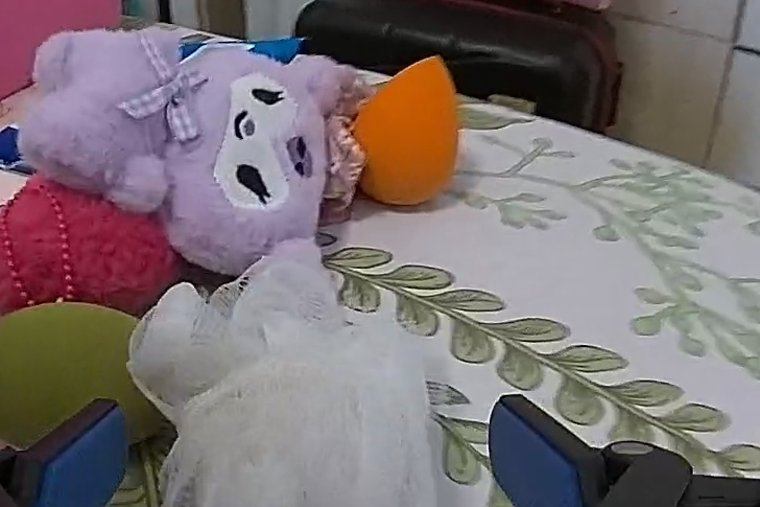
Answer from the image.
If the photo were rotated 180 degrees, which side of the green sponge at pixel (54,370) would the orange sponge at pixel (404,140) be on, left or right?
left
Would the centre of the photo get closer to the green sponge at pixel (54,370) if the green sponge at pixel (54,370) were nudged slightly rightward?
yes
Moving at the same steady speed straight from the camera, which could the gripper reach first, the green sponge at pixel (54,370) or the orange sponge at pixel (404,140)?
the green sponge
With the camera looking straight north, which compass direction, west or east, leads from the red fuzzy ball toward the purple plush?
east
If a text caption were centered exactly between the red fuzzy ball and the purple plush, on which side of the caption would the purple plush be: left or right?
right
